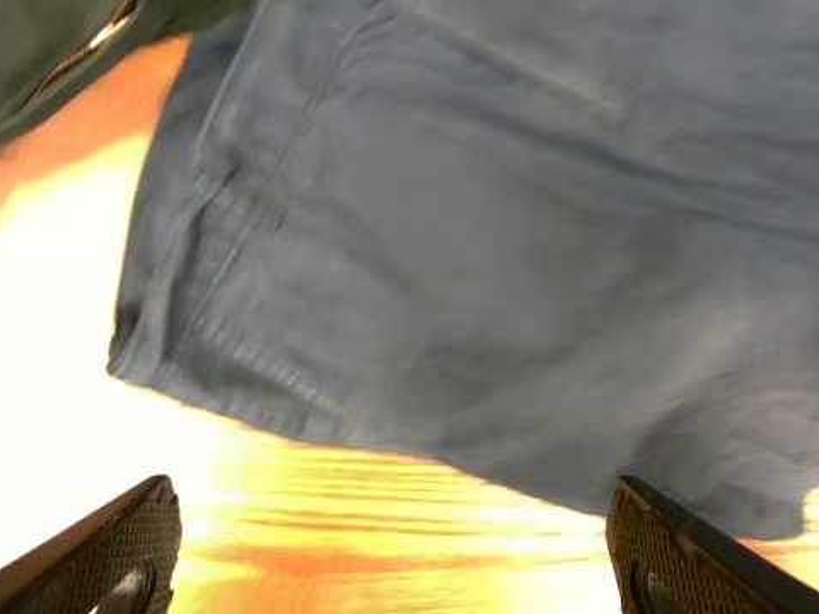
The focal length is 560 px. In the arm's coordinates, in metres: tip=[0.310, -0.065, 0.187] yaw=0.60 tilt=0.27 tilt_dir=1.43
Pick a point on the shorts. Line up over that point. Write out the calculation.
Shorts: pixel (534, 256)
Going straight down, the gripper lands at: (326, 274)
Gap right in the picture ≈ 0.115 m
Gap up in the picture ≈ 0.006 m
Picture right, in the arm's axes = (cos(yaw), sin(yaw)) = (cos(0.60), sin(0.60)) = (0.825, 0.565)
Picture up, in the arm's axes = (-sin(yaw), cos(yaw)) = (-0.565, 0.825)
Move = gap right · picture right + gap up · picture up = 0.115 · (0.825, 0.565) + 0.006 · (-0.565, 0.825) = (0.091, 0.070) m
New position = tip + move = (0.310, -0.065) + (0.091, 0.070) = (0.401, 0.005) m
Length of the move = √(0.091² + 0.070²) = 0.115 m
Already lined up (within 0.02 m)? 0.115 ≥ 0.02, so no
